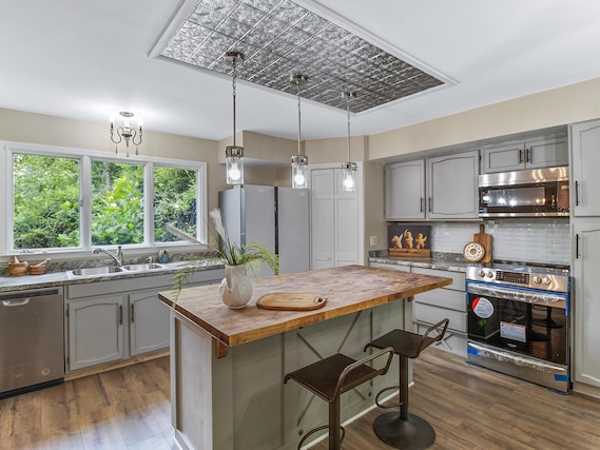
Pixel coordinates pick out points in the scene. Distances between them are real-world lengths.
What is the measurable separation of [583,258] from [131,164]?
4.52 metres

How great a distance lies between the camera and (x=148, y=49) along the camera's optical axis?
2025 millimetres

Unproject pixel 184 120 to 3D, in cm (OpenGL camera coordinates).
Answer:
(-125, 112, -347)

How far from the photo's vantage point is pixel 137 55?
2.10 m

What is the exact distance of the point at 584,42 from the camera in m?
2.02

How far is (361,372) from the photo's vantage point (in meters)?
1.64

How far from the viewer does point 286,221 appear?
13.3 ft

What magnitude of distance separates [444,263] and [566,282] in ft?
3.72

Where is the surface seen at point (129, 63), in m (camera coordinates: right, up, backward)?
(-1.17, 1.11, -2.21)

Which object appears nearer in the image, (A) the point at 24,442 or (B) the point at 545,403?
(A) the point at 24,442

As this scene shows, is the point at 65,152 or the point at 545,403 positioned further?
the point at 65,152

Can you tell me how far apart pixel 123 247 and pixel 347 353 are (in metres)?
2.82

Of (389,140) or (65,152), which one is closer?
(65,152)

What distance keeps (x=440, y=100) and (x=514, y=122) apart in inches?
26.9

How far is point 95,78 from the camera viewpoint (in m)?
2.43

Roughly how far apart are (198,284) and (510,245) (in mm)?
3471

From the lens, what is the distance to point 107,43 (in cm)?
197

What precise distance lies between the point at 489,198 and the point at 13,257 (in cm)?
471

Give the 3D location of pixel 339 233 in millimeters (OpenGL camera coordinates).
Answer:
(512, -111, -4241)

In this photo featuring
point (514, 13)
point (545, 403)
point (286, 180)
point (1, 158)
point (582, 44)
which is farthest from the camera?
point (286, 180)

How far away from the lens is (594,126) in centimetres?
251

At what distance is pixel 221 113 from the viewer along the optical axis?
3.24 meters

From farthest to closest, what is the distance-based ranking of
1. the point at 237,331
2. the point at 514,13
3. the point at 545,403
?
the point at 545,403
the point at 514,13
the point at 237,331
